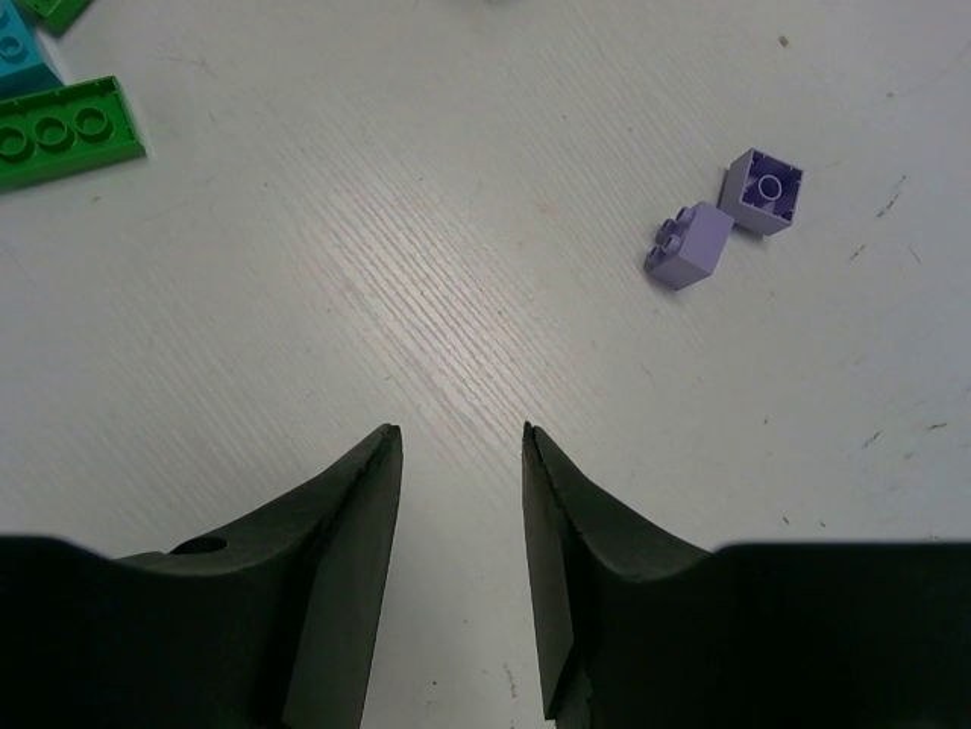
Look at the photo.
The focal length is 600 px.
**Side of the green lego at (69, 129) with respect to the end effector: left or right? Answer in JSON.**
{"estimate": "left"}

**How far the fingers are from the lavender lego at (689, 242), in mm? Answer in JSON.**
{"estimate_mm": 180}

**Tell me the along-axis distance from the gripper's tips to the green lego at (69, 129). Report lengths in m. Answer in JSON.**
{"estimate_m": 0.155}

